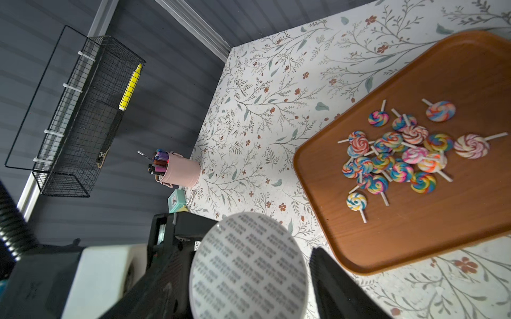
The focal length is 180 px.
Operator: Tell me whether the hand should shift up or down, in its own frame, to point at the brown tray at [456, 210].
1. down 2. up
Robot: 1
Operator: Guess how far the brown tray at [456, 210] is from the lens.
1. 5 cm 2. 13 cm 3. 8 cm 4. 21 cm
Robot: 4
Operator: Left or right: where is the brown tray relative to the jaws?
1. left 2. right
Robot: 2
